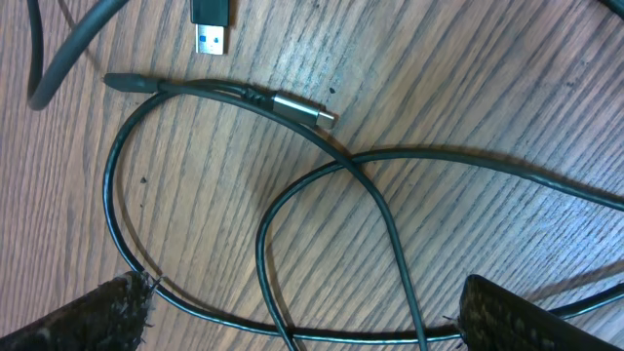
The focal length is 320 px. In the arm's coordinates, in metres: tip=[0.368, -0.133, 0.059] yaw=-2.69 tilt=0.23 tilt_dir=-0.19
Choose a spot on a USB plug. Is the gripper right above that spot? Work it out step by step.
USB plug: pixel (213, 27)
Where the gripper would land: (334, 207)
Error right in the image ~ -0.057 m
Error up in the image ~ 0.083 m
Image right, in the arm's axes = (cos(yaw), sin(yaw)) = (cos(-2.69), sin(-2.69)) = (-0.900, -0.436)
Image up, in the arm's axes = (-sin(yaw), cos(yaw)) = (0.436, -0.900)
Move = error right * image right + error up * image up = -0.057 * (-0.900, -0.436) + 0.083 * (0.436, -0.900) = (0.087, -0.050) m
Target = tip + move = (0.368, -0.133) + (0.087, -0.050) = (0.455, -0.183) m
Length of the move = sqrt(0.087**2 + (-0.050)**2) = 0.100 m
Lined up (within 0.02 m)? 0.100 >= 0.02, so no
